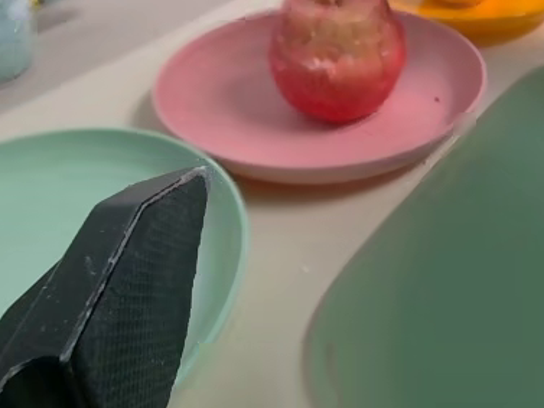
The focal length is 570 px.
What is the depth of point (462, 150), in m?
0.299
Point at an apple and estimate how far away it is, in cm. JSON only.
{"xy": [335, 56], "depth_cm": 28.9}
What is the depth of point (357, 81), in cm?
29.5
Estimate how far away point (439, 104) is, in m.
0.329
